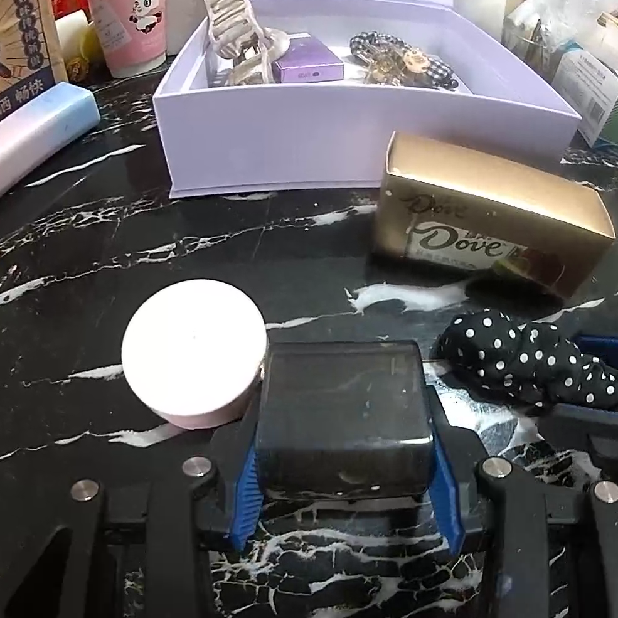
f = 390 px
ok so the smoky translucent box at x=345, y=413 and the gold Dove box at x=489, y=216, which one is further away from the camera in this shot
gold Dove box
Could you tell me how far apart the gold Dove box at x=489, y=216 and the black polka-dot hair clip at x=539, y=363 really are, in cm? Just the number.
5.8
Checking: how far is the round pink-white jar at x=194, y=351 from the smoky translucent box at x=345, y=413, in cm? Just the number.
5.4
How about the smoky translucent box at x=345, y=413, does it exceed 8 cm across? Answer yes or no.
no
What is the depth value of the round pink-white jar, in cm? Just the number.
11.6
